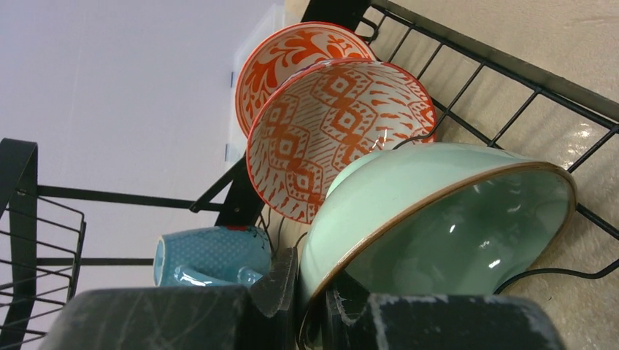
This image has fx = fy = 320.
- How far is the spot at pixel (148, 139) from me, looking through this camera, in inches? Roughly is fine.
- Around 19 inches.
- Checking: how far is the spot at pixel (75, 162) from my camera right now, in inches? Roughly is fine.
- Around 18 inches.
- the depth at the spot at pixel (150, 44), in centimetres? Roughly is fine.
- Around 43 centimetres.
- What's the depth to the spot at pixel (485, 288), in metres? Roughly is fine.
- Around 0.16 metres.
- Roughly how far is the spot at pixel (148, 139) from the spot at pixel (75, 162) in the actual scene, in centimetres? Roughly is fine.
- Around 10 centimetres.
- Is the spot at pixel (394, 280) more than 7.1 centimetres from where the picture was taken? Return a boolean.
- True
